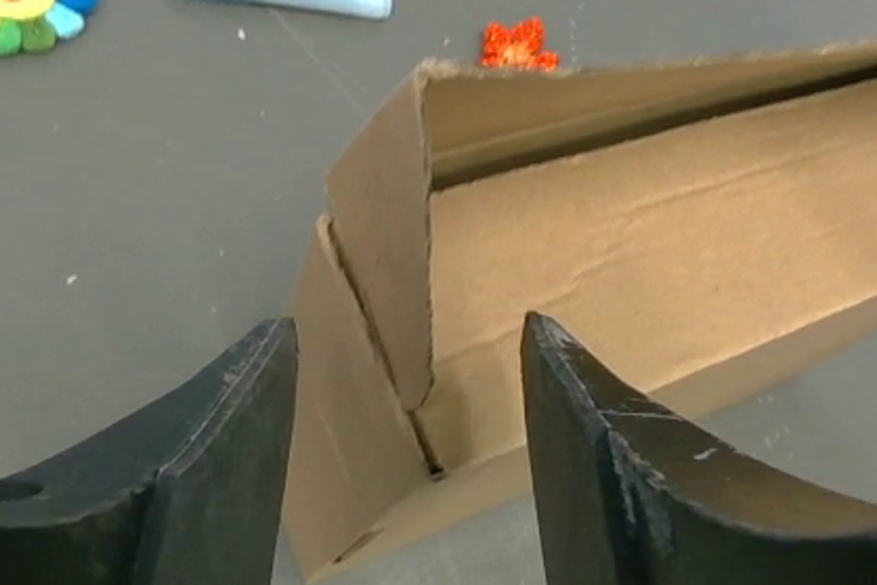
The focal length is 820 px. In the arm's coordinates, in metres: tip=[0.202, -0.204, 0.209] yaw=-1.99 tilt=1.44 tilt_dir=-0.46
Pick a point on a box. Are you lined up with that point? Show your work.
Box: at (722, 219)
Where the gripper would land, going straight down: (395, 355)
Gap right in the picture ≈ 0.082 m
Gap up in the picture ≈ 0.045 m
Picture right, in the arm's axes = (cos(yaw), sin(yaw)) = (cos(-1.99), sin(-1.99)) = (-0.407, -0.913)
Picture up, in the arm's axes = (-sin(yaw), cos(yaw)) = (0.913, -0.407)
Move = gap right × picture right + gap up × picture up = 0.082 × (-0.407, -0.913) + 0.045 × (0.913, -0.407) = (0.008, -0.093) m
New position = tip + move = (0.202, -0.204) + (0.008, -0.093) = (0.210, -0.297) m
Distance to move = √(0.008² + (-0.093)²) = 0.093 m
Lined up (within 0.02 m)? 0.093 ≥ 0.02, so no
